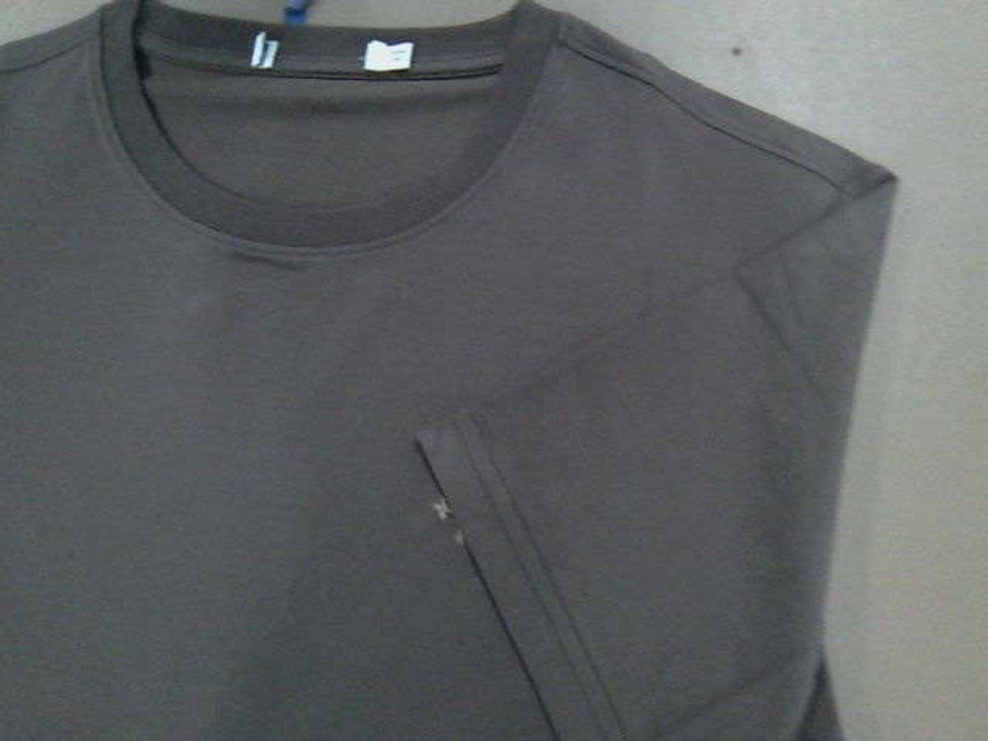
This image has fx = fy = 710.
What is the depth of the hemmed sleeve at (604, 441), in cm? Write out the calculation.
Actual size ≈ 15.3 cm
Endpoints: (426, 424), (841, 464)
Apparent size = √((841 - 426)² + (464 - 424)²) = 417 px
Distance = focal length · actual size / apparent size = 710 · 15.3 / 417 = 26.1 cm
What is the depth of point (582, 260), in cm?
27.9
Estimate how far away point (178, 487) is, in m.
0.278
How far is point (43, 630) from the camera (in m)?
0.272
